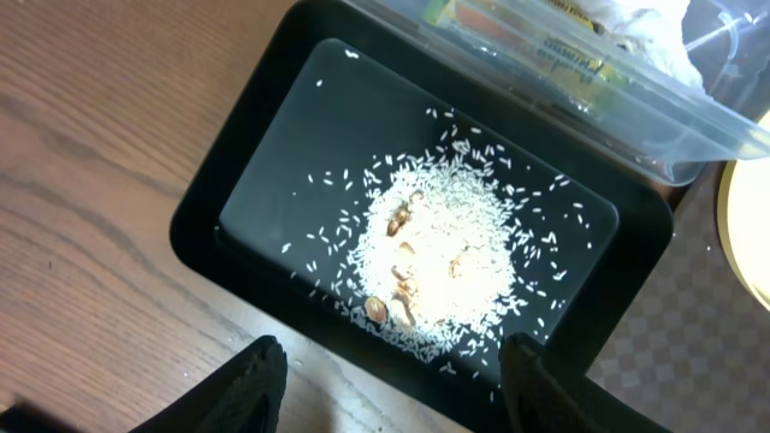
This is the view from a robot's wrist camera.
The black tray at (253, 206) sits 20.8 centimeters from the gripper's fingertips.
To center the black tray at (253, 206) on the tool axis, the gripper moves 9.5 centimeters to the left and 4.2 centimeters down.
